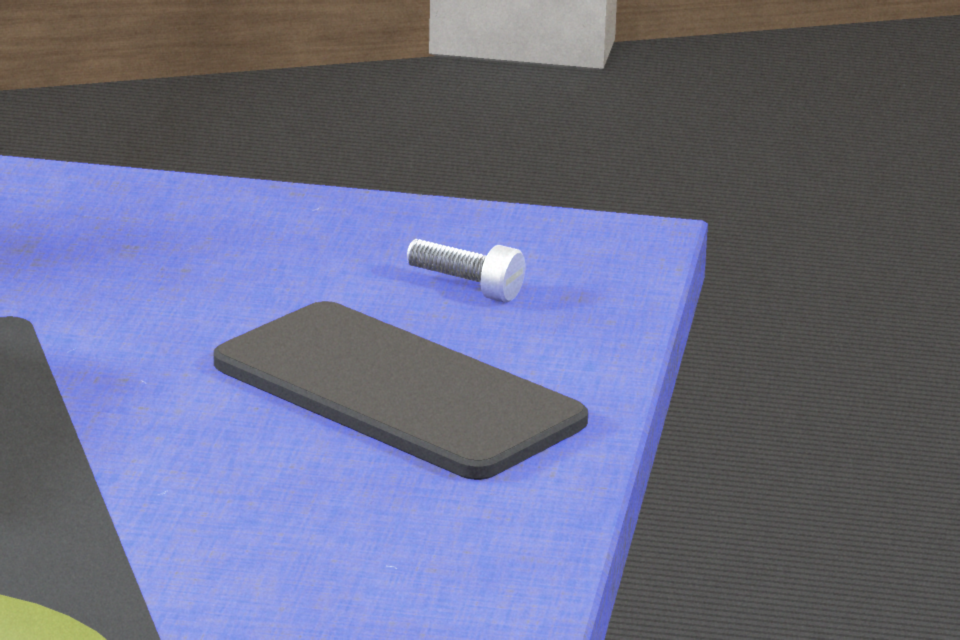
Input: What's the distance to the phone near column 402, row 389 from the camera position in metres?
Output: 1.37
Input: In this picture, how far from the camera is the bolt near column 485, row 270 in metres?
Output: 1.45
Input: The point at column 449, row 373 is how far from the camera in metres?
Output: 1.38
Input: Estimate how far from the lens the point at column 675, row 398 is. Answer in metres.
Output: 3.35
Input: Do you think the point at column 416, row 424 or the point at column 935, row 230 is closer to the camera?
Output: point at column 416, row 424
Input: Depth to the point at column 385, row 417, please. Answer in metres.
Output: 1.35
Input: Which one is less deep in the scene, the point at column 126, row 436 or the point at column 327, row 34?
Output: point at column 126, row 436
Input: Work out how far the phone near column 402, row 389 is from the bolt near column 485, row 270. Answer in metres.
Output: 0.10
